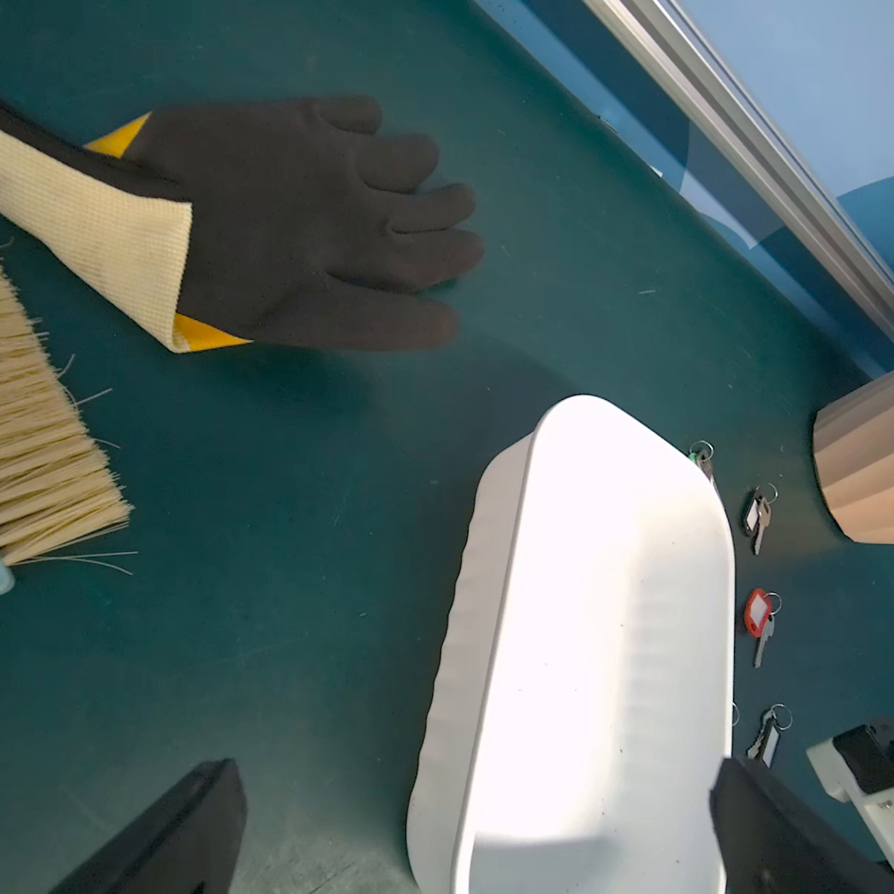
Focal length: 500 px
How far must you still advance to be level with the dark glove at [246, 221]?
about 6.7 inches
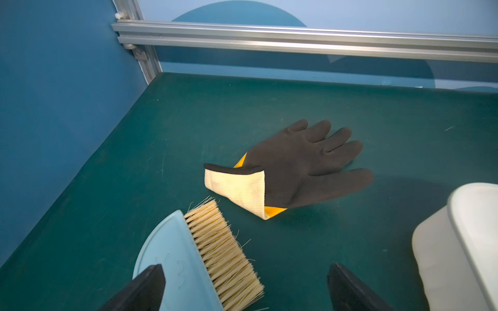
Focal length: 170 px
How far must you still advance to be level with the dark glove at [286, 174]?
about 4.7 inches
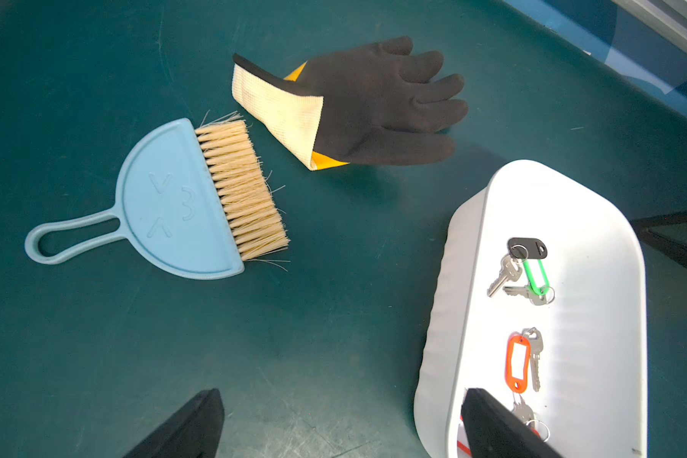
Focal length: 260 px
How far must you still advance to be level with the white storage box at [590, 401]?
about 2.8 inches
